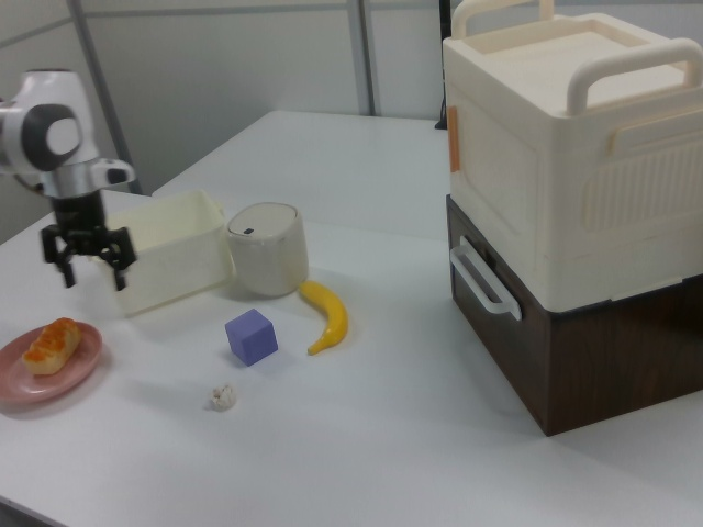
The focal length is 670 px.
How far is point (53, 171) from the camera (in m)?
0.975
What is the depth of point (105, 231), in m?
1.056
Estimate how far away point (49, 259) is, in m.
1.083
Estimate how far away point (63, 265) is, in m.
1.082
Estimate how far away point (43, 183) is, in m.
0.997
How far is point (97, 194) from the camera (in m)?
1.033
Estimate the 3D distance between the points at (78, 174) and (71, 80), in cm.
13.3
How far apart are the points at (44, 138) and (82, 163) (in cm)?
11.0
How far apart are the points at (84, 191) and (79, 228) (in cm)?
6.1
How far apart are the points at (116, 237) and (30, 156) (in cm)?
19.9
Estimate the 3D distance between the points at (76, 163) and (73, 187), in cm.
3.6
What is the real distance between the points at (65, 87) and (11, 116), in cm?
10.1
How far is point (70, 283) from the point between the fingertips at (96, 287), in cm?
4.4
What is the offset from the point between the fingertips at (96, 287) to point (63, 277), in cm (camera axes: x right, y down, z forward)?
-5.4, -1.6, -0.2
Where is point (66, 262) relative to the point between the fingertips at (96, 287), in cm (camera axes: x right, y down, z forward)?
-4.5, -4.0, -0.9
